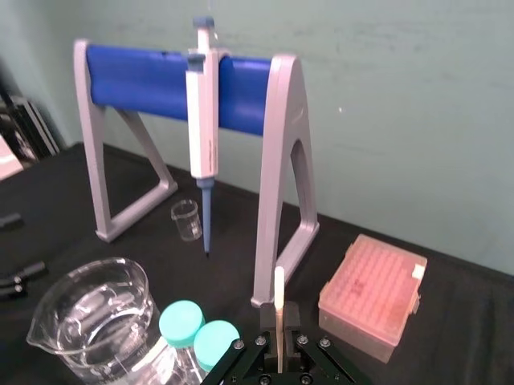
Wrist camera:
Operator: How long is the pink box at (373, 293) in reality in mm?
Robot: Approx. 126 millimeters.
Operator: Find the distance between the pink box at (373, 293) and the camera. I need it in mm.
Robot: Approx. 337 millimeters.
